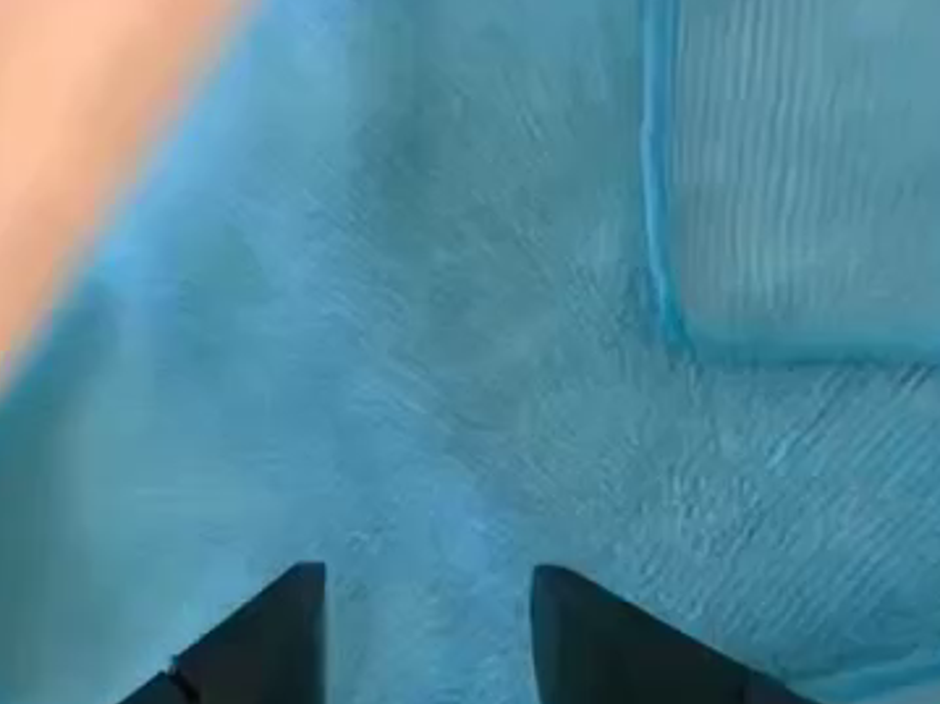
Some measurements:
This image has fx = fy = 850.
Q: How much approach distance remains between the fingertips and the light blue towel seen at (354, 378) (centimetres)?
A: 3.9
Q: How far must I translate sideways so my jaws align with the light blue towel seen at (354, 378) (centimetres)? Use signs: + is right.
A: -1.0
